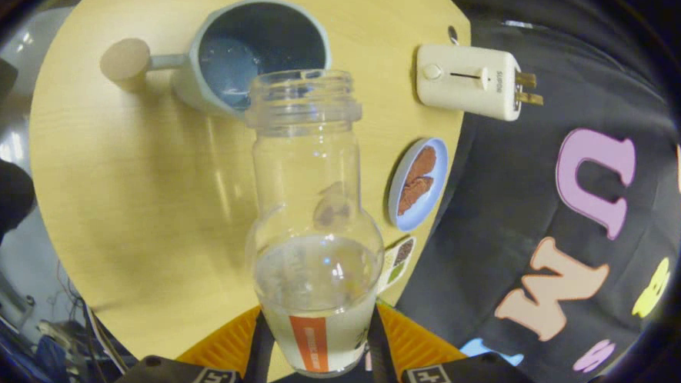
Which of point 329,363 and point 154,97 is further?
point 154,97

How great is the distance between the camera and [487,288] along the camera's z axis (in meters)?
0.675

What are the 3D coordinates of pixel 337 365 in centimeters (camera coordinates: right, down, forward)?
(0.0, 11.7, 11.4)

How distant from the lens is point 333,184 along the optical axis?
0.281 feet

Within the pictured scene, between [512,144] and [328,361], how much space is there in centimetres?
81.3

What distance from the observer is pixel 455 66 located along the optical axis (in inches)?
12.32

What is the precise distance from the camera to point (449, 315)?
744mm

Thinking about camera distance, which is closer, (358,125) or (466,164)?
(358,125)

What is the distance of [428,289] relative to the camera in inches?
32.43

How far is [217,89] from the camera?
0.619ft

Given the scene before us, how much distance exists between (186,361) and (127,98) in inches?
8.79

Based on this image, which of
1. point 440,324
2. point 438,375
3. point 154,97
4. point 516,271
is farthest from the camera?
point 440,324

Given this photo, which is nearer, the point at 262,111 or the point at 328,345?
the point at 262,111

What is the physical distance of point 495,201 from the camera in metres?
0.691

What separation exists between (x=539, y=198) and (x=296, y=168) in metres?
0.796

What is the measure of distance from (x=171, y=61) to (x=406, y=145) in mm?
392

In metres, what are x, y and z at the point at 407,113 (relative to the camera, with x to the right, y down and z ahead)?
(0.113, -0.152, 0.397)

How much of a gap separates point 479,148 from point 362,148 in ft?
1.869

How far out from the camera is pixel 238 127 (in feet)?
0.738

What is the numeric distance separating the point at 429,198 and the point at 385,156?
0.664 ft

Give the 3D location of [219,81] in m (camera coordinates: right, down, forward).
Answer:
(-0.105, -0.115, 0.186)

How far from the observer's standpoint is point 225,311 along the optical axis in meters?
0.299

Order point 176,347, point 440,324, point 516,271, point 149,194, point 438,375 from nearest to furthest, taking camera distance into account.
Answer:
point 438,375
point 149,194
point 176,347
point 516,271
point 440,324
